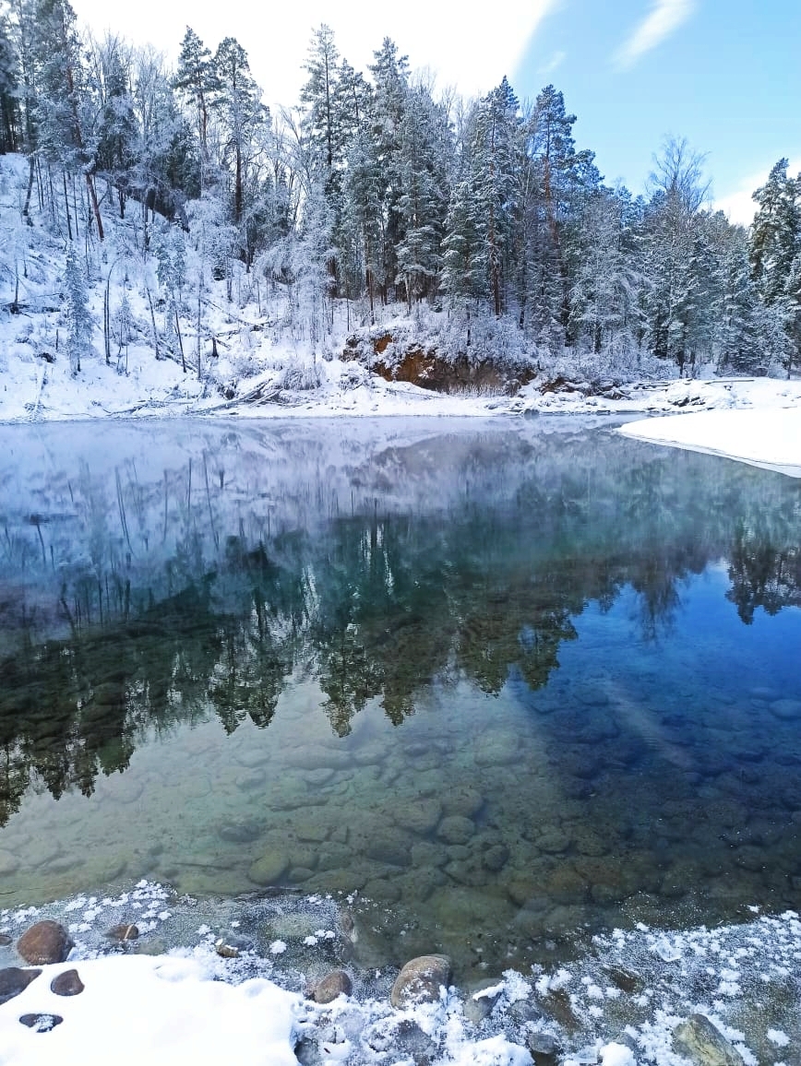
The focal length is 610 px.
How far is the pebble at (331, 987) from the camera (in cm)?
317.0
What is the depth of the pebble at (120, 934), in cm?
356.6
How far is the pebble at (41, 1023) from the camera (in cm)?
274.8
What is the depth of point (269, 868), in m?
4.17
